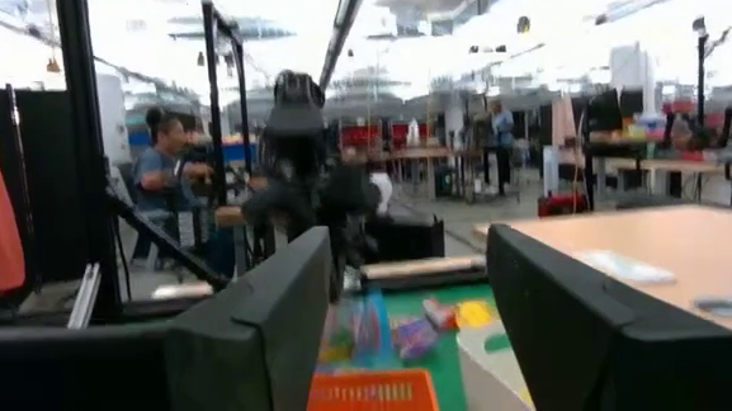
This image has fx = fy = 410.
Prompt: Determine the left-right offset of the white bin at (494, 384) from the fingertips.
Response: 9.5 cm to the right

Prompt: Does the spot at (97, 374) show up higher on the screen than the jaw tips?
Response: no

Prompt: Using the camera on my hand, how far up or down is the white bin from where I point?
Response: 22.5 cm down

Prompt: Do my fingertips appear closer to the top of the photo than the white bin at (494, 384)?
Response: yes

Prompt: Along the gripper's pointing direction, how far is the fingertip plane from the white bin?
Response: about 16.7 cm

